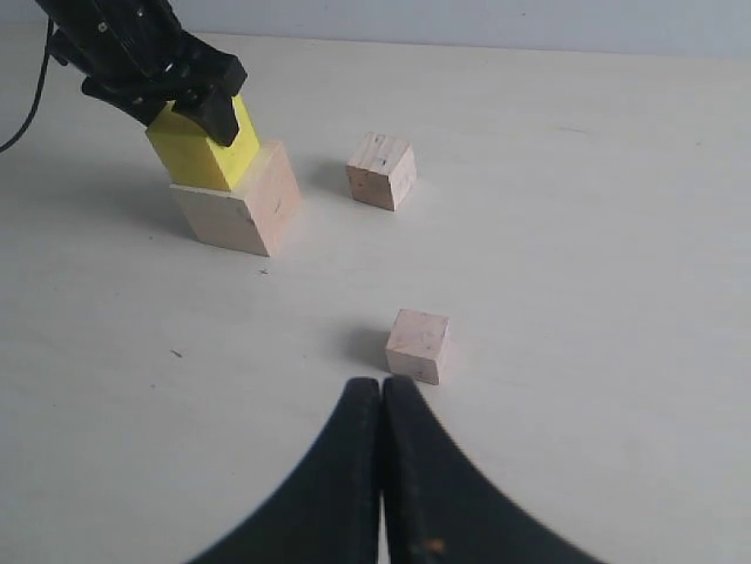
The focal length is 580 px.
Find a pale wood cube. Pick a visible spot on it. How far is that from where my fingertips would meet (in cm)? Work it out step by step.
Where the fingertips would meet: pixel (381, 421), depth ≈ 12.0 cm
Pale wood cube: pixel (381, 170), depth ≈ 53.6 cm
Ahead = object depth - fingertip depth = 53.6 - 12.0 = 41.6 cm
Right of the fingertips ≈ 0.6 cm
Down from the fingertips ≈ -11.6 cm
Total distance = √(ahead² + right² + down²) = √(41.6² + 0.6² + (-11.6)²) = 43.2 cm
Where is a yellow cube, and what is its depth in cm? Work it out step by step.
Pixel: (200, 163)
Edge pixels: (156, 152), (258, 140)
Size in pixels = √((258 - 156)² + (152 - 140)²) = 103 px
Actual size ≈ 8.6 cm
Distance = focal length · actual size / size in pixels = 580 · 8.6 / 103 = 48.4 cm
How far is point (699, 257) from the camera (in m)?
0.486
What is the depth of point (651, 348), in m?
0.442
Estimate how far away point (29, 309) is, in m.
0.561
